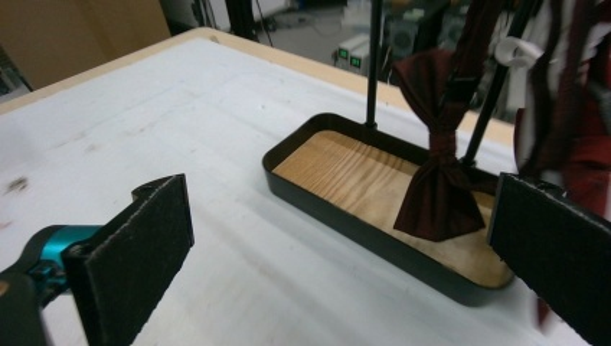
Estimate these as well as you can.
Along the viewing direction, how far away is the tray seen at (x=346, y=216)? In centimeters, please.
around 22.5 cm
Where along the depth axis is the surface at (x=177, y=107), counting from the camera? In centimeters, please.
around 39.3 cm
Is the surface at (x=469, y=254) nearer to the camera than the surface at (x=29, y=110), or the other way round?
the surface at (x=469, y=254)
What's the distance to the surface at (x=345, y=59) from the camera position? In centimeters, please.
around 159.8 cm
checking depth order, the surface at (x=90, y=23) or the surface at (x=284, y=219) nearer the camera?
the surface at (x=284, y=219)
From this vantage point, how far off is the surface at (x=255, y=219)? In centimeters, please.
around 25.8 cm
